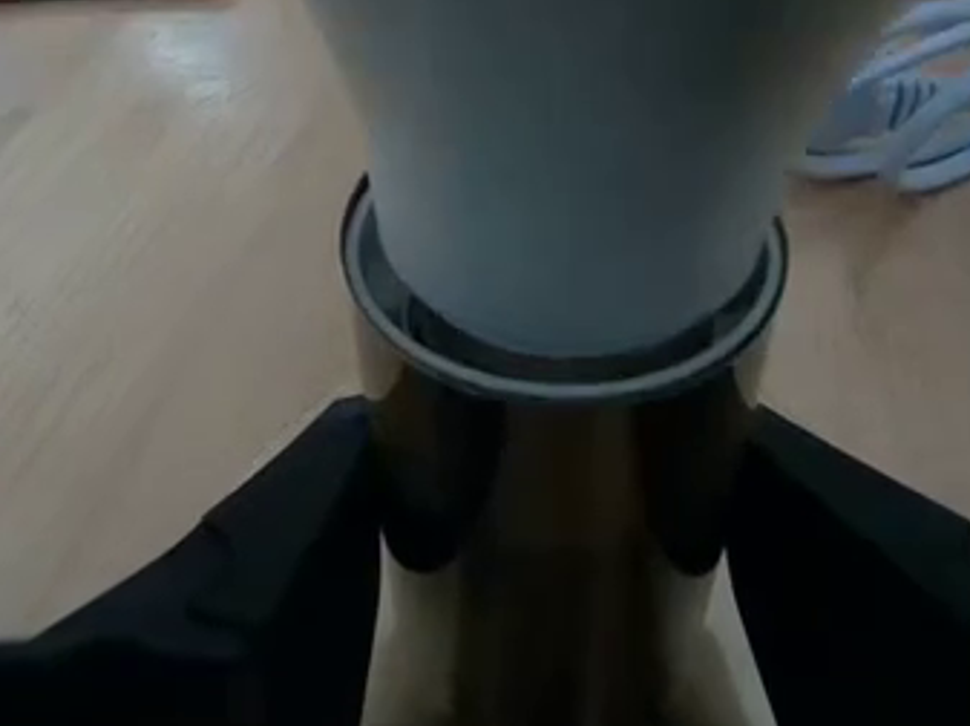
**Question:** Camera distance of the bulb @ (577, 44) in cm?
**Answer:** 5.2 centimeters or so.

